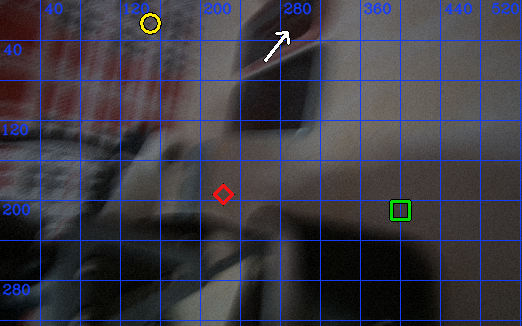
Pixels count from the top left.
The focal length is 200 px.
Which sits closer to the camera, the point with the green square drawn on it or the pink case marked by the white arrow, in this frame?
The point with the green square drawn on it.
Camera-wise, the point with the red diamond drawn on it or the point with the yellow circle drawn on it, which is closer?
The point with the red diamond drawn on it.
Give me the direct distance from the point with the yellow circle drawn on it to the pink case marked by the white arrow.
22.6 in.
